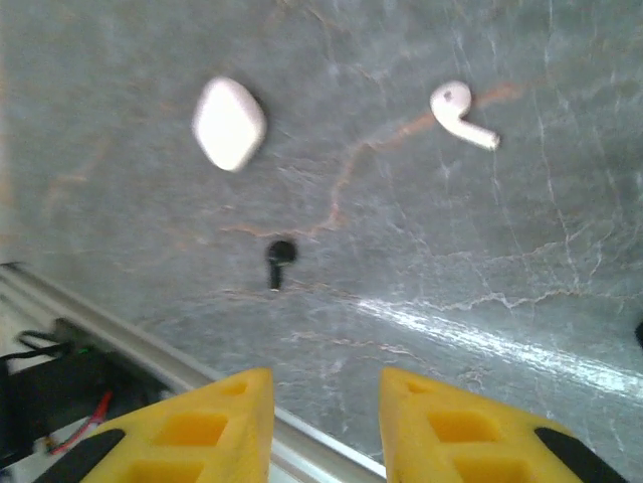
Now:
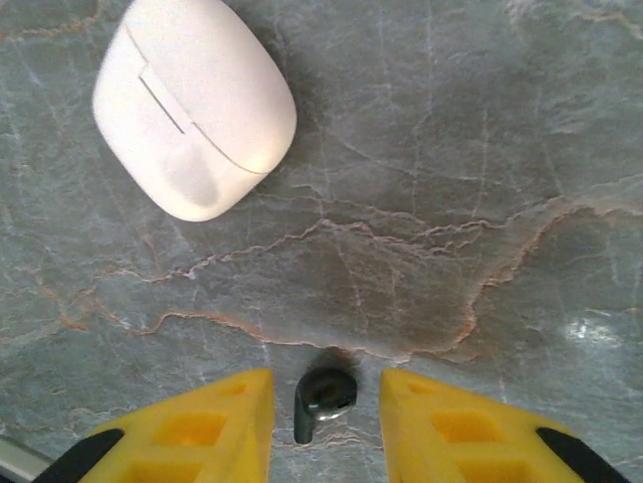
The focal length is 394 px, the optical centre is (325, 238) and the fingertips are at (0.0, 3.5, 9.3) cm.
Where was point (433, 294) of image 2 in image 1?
[321, 195]
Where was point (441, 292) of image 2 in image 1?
[323, 194]
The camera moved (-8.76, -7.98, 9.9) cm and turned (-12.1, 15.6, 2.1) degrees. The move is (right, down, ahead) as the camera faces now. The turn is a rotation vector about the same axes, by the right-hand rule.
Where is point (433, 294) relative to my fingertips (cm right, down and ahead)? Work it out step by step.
In image 1: (321, 195)
Lens distortion: small
With the camera's turn undone = (321, 195) rotated by (12.1, -15.6, -2.1) degrees = (204, 105)
Disparity in x = 204 − 433 = -229 px
Pixels from centre = 204 − 325 = -121 px
Depth = (focal length × move right − pixels from centre × move ahead) / disparity = (394 × (-8.76) − (-121) × 9.9) / (-229) = (-3451.44 − (-1197.9)) / (-229) = -2253.54 / (-229) = 9.8 cm
Right of the camera = (x − centre x) × depth / focal length = (433 − 325) × 9.8 / 394 = 2.7 cm
Down from the camera = (y − centre y) × depth / focal length = (294 − 238) × 9.8 / 394 = 1.4 cm
From the fingertips = (right, down, depth) − fingertips = (2.7, 1.4, 9.8) − (0.0, 3.5, 9.3) = (2.7, -2.1, 0.5) cm
Is that point where the fingertips would close? maybe
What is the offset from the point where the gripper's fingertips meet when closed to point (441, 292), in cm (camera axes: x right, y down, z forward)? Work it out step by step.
In image 1: (323, 194)
Lens distortion: small
With the camera's turn undone = (323, 194) rotated by (12.1, -15.6, -2.1) degrees = (206, 104)
Disparity in x = 206 − 441 = -235 px
Pixels from centre = 206 − 325 = -119 px
Depth = (focal length × move right − pixels from centre × move ahead) / disparity = (394 × (-8.76) − (-119) × 9.9) / (-235) = (-3451.44 − (-1178.1)) / (-235) = -2273.34 / (-235) = 9.7 cm
Right of the camera = (x − centre x) × depth / focal length = (441 − 325) × 9.7 / 394 = 2.9 cm
Down from the camera = (y − centre y) × depth / focal length = (292 − 238) × 9.7 / 394 = 1.3 cm
From the fingertips = (right, down, depth) − fingertips = (2.9, 1.3, 9.7) − (0.0, 3.5, 9.3) = (2.9, -2.2, 0.4) cm
Is that point where the fingertips would close? no
